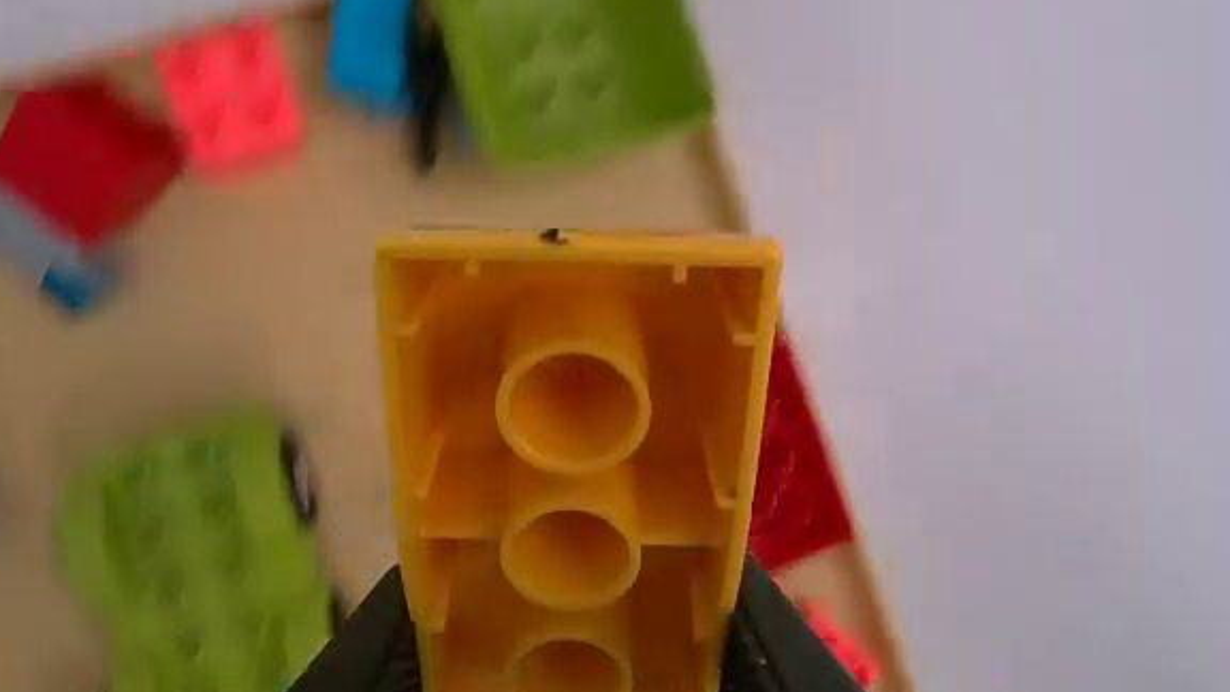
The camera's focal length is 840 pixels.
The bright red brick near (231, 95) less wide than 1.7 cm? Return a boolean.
false
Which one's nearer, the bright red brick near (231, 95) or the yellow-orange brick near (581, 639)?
yellow-orange brick
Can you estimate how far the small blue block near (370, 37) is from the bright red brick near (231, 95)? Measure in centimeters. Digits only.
4.1
